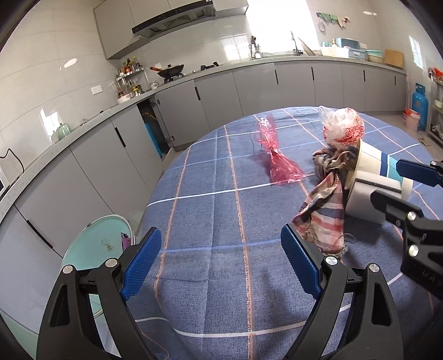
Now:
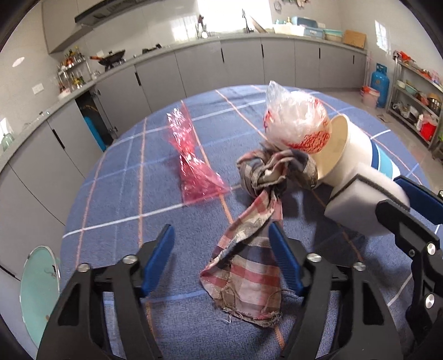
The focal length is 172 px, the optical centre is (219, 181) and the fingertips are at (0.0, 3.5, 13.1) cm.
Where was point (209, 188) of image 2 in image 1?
[291, 173]
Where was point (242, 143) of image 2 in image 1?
[309, 148]
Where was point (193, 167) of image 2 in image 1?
[281, 158]
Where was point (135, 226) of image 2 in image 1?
[232, 195]
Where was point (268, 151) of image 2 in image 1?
[332, 150]
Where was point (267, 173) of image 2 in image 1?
[333, 161]
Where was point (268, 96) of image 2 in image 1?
[320, 115]
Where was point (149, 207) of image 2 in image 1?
[243, 184]
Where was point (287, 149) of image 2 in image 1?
[343, 146]
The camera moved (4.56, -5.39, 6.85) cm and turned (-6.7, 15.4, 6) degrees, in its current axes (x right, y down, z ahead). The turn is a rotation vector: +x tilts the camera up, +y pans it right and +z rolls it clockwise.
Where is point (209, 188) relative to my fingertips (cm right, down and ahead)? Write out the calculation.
In image 1: (291, 173)
Lens distortion: small
Without the rotation = (291, 173) rotated by (6.7, -15.4, -6) degrees = (240, 149)
Parallax in y = 149 − 188 = -39 px
Pixels from centre = 149 − 181 = -32 px
Depth = (focal length × move down − pixels from centre × move ahead) ÷ parallax = (172 × (-5.39) − (-32) × 6.85) ÷ (-39) = (-927.08 − (-219.2)) ÷ (-39) = -707.88 ÷ (-39) = 18.2 cm
Right of the camera = (x − centre x) × depth ÷ focal length = (209 − 219) × 18.2 ÷ 172 = -1.1 cm
Down from the camera = (y − centre y) × depth ÷ focal length = (188 − 181) × 18.2 ÷ 172 = 0.7 cm
Offset = (right, down, depth) − fingertips = (-1.1, 0.7, 18.2) − (0.0, 3.5, 13.1) = (-1.1, -2.8, 5.1) cm
If I closed now, would that point be between the fingertips? no
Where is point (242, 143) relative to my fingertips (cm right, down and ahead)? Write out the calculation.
In image 1: (309, 148)
Lens distortion: too large to triangulate
Depth ≈ 23.5 cm
Right of the camera ≈ 3.2 cm
Down from the camera ≈ -5.4 cm
Offset = (right, down, depth) − fingertips = (3.2, -5.4, 23.5) − (0.0, 3.5, 13.1) = (3.2, -8.9, 10.4) cm
If I closed now, would that point be between the fingertips? no
